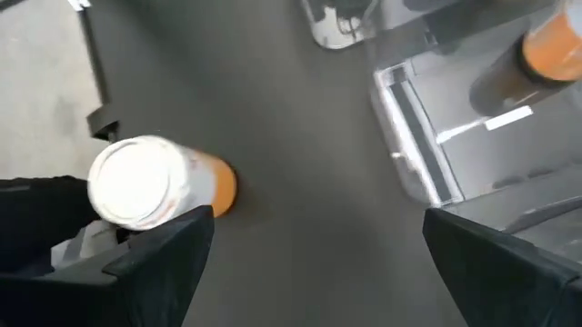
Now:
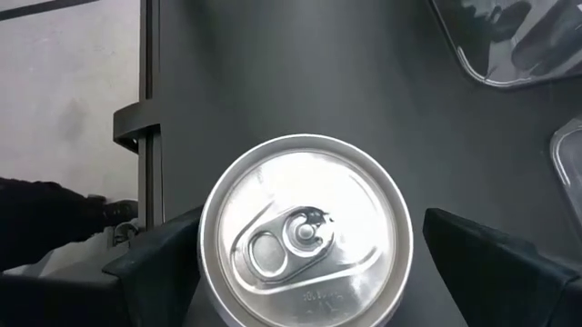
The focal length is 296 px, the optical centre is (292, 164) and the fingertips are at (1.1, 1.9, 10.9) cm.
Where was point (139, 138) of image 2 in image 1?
[109, 133]
